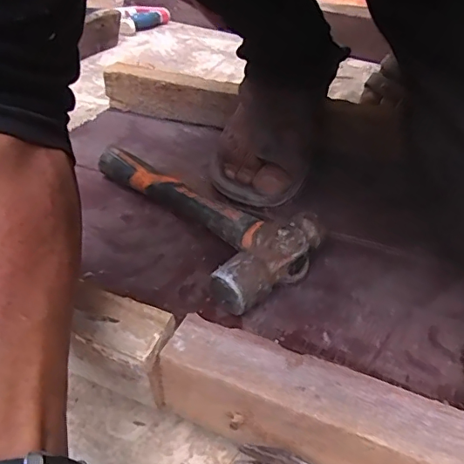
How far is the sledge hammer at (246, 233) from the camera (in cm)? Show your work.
Edge pixels: (98, 167), (320, 243)
True size across the line of sight ≈ 22.0 cm
Apparent size = √((320 − 98)² + (243 − 167)²) = 235 px
Focal length ≈ 490 px
Distance = focal length × true size / apparent size = 490 × 22.0 / 235 = 45.9 cm
